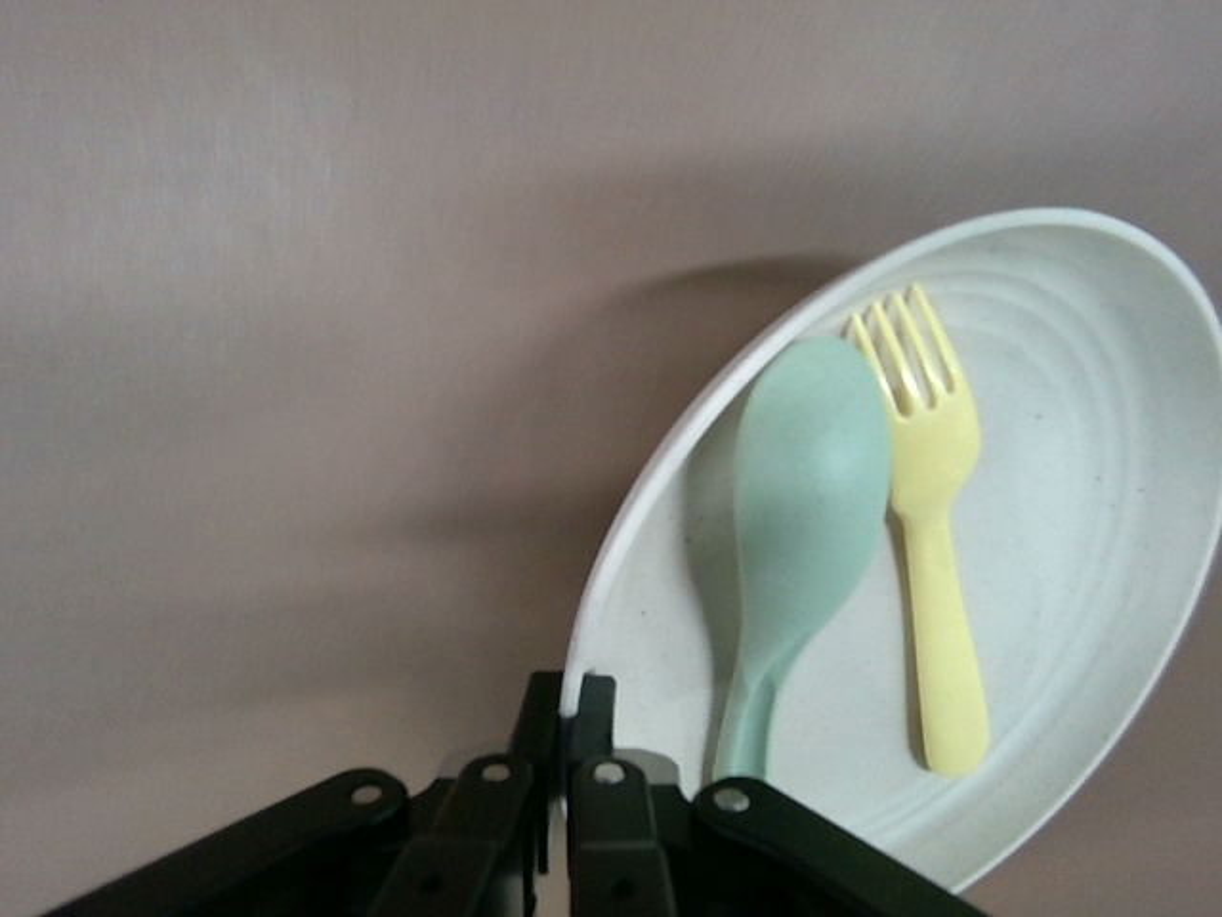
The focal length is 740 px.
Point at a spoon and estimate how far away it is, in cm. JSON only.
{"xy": [812, 449], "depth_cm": 14.9}
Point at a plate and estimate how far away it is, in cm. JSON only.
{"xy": [1083, 329], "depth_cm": 16.9}
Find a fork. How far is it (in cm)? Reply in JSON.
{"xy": [930, 405], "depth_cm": 16.2}
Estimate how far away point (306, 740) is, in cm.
23.3
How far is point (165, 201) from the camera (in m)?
0.179
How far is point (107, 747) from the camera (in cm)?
22.6
